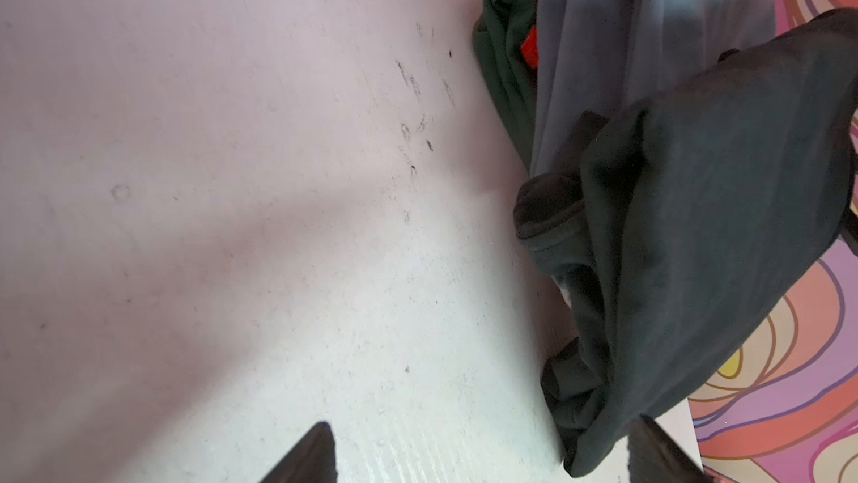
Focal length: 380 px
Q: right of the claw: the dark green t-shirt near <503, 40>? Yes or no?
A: yes
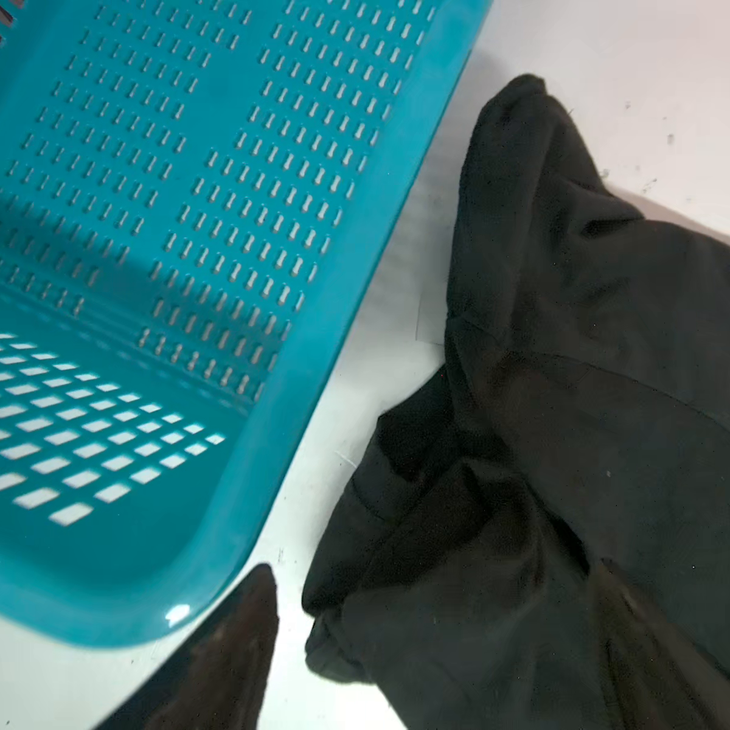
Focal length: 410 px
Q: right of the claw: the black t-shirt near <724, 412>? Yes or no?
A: yes
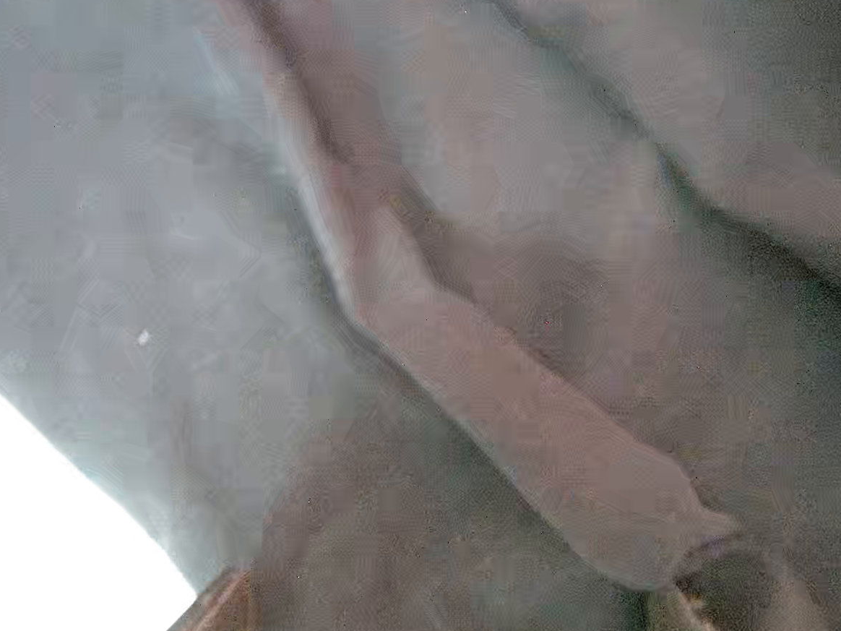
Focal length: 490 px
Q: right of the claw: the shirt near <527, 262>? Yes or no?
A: yes
